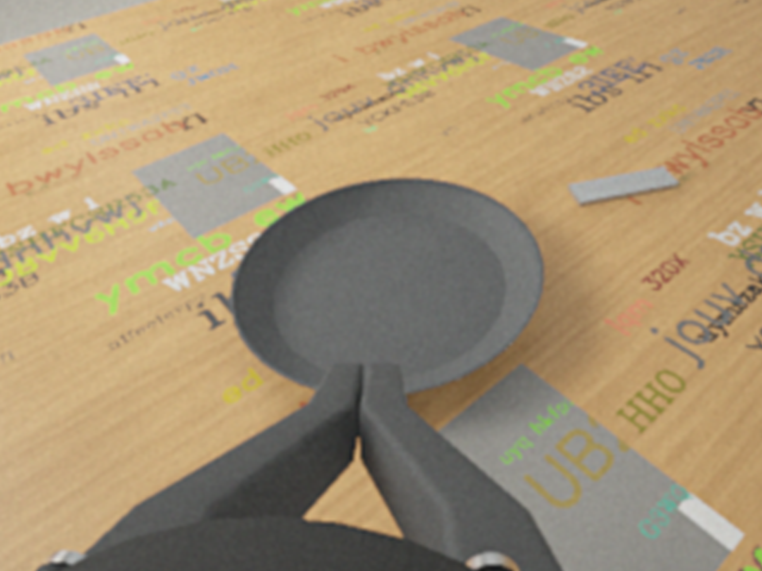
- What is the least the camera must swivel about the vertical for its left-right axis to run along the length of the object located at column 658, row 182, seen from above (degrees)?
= 9
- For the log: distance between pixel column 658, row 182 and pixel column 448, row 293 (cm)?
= 15.6
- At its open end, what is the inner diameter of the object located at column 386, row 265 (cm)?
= 15.4
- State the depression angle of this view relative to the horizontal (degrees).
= 44
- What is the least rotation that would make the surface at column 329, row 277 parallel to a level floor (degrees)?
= 0
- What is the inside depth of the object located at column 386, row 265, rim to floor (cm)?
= 1.3
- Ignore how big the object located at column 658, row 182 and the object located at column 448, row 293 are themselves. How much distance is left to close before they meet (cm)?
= 5.0
